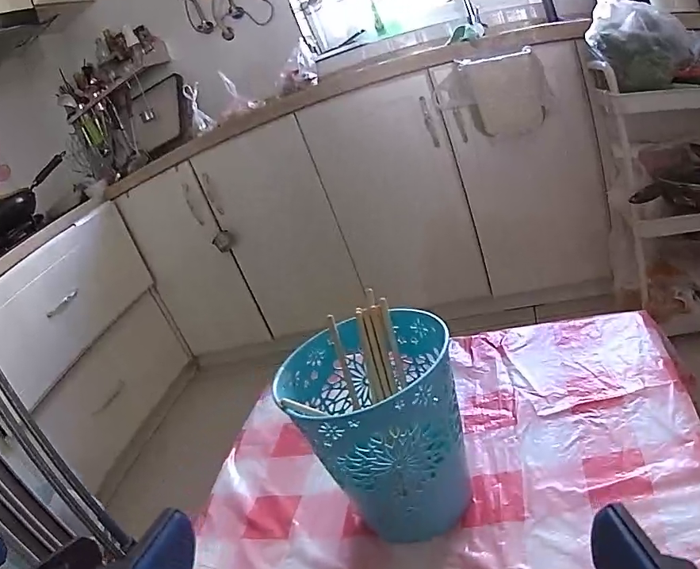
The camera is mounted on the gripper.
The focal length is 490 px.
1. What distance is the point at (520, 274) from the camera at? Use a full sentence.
The point at (520, 274) sits 1.31 m from the camera.
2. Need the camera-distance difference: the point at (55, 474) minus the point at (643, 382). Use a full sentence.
The range offset of the point at (55, 474) beyond the point at (643, 382) is 0.25 m.
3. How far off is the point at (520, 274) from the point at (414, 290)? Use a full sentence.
The point at (520, 274) lies at a distance from the point at (414, 290) of about 0.31 m.
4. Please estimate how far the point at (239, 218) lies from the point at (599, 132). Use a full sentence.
The Euclidean distance from the point at (239, 218) to the point at (599, 132) measures 1.03 m.
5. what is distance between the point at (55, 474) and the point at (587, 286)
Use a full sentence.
Between the point at (55, 474) and the point at (587, 286), the distance is 1.34 m.
